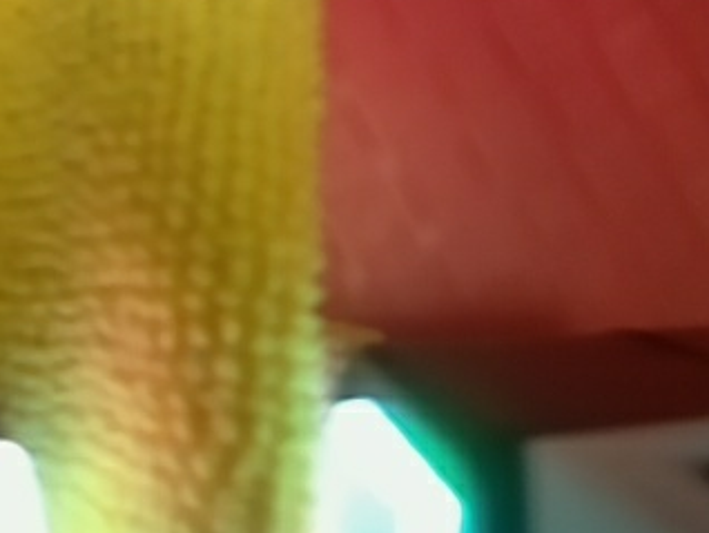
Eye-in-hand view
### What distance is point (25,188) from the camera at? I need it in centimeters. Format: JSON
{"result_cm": 6.1}

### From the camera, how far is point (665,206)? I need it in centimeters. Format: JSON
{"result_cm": 8.4}

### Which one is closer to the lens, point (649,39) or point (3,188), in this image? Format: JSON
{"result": "point (3,188)"}

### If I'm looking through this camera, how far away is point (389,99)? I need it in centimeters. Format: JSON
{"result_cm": 7.4}

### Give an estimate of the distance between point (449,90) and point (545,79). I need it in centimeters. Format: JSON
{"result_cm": 1.1}

